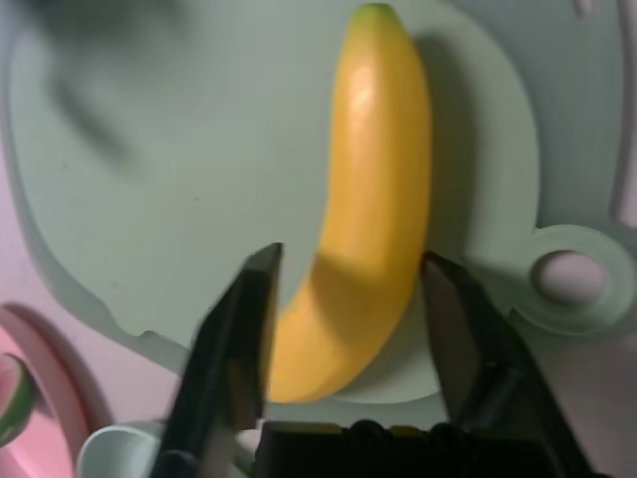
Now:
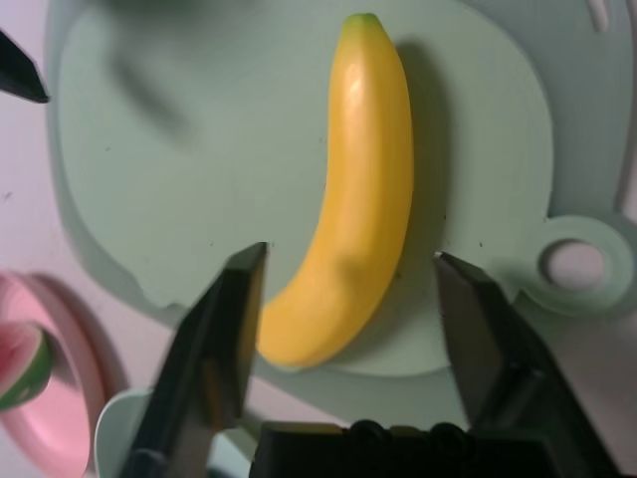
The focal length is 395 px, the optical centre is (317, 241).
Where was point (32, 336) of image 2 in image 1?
[10, 369]
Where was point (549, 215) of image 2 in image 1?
[539, 226]
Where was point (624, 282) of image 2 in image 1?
[626, 296]
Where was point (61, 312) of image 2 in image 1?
[34, 344]
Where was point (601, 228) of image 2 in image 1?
[597, 238]
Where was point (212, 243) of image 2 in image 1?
[182, 267]
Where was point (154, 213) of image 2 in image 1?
[121, 237]
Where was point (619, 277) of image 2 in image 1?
[620, 291]
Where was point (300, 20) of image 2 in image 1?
[252, 21]
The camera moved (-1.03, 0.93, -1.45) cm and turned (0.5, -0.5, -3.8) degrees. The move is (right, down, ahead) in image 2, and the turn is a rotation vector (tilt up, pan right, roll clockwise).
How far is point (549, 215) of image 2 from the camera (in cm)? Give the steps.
Match in image 1: (539, 226)
Lens distortion: small
With the camera's turn undone = (539, 226) rotated by (-0.5, 0.5, 3.8) degrees = (544, 244)
Parallax in y = 244 − 215 = 29 px
Pixels from centre = 244 − 241 = 3 px
Depth = (focal length × move down − pixels from centre × move ahead) / parallax = (395 × 0.93 − 3 × (-1.45)) / 29 = (367.35 − (-4.35)) / 29 = 371.7 / 29 = 12.8 cm
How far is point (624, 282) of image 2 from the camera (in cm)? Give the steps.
Match in image 1: (626, 296)
Lens distortion: small
With the camera's turn undone = (626, 296) rotated by (-0.5, 0.5, 3.8) degrees = (628, 321)
Parallax in y = 321 − 282 = 39 px
Pixels from centre = 321 − 241 = 80 px
Depth = (focal length × move down − pixels from centre × move ahead) / parallax = (395 × 0.93 − 80 × (-1.45)) / 39 = (367.35 − (-116)) / 39 = 483.35 / 39 = 12.4 cm
